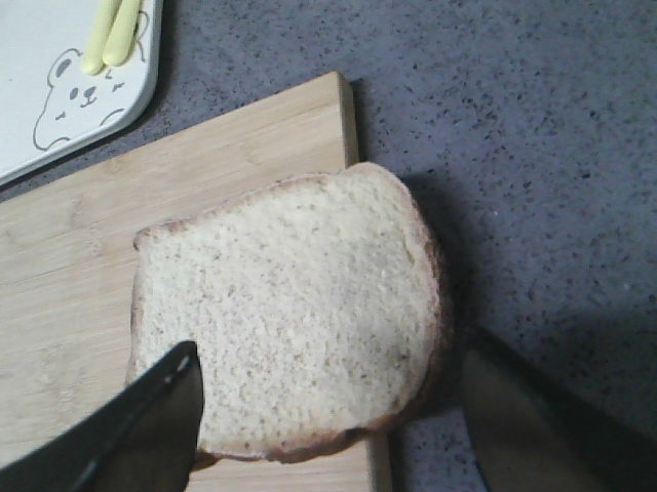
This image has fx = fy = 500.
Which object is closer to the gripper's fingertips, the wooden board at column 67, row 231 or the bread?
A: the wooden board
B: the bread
B
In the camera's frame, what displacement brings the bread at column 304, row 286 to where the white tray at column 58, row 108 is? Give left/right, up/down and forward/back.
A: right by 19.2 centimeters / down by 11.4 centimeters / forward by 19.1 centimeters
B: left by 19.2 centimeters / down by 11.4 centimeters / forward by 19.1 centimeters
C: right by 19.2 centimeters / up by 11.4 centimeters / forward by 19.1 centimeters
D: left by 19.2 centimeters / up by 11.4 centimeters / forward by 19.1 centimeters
D
